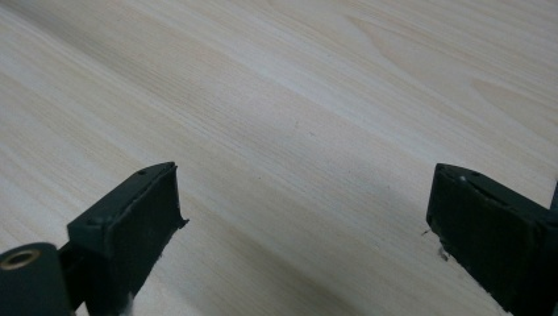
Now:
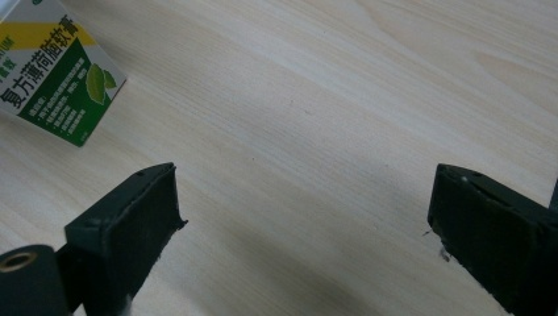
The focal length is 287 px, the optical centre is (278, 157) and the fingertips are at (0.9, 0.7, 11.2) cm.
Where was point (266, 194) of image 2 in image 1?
[272, 212]
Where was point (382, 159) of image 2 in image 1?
[384, 180]
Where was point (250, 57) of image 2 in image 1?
[258, 79]
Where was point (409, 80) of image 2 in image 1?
[410, 105]
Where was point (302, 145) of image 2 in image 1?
[307, 165]
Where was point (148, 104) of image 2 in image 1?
[158, 123]
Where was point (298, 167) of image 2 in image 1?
[303, 187]
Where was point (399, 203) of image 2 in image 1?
[399, 223]
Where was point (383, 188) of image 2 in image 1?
[385, 209]
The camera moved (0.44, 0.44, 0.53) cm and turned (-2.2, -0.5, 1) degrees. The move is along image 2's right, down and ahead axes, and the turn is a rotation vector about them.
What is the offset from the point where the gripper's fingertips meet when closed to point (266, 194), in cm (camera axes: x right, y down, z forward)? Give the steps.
Same point in image 1: (272, 212)
Lens distortion: small
Corrected for the turn = (272, 212) rotated by (2.2, 0.5, -1) degrees = (275, 201)
Disparity in x = 275 − 266 = 9 px, too small to triangulate
Estimated depth ≈ 13.7 cm
Right of the camera = (x − centre x) × depth ÷ focal length = (266 − 278) × 13.7 ÷ 287 = -0.6 cm
Down from the camera = (y − centre y) × depth ÷ focal length = (194 − 157) × 13.7 ÷ 287 = 1.8 cm
Offset = (right, down, depth) − fingertips = (-0.6, 1.8, 13.7) − (0.9, 0.7, 11.2) = (-1.5, 1.1, 2.5) cm
Would closing now pinch that exact spot? no
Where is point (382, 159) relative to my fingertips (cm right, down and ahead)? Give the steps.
Same point in image 1: (384, 180)
Lens distortion: small
Corrected for the turn = (384, 180) rotated by (2.2, 0.5, -1) degrees = (387, 167)
Disparity in y = 167 − 159 = 8 px, too small to triangulate
Estimated depth ≈ 14.3 cm
Right of the camera = (x − centre x) × depth ÷ focal length = (382 − 278) × 14.3 ÷ 287 = 5.2 cm
Down from the camera = (y − centre y) × depth ÷ focal length = (159 − 157) × 14.3 ÷ 287 = 0.1 cm
Offset = (right, down, depth) − fingertips = (5.2, 0.1, 14.3) − (0.9, 0.7, 11.2) = (4.3, -0.6, 3.1) cm
Would closing now pinch that exact spot? no
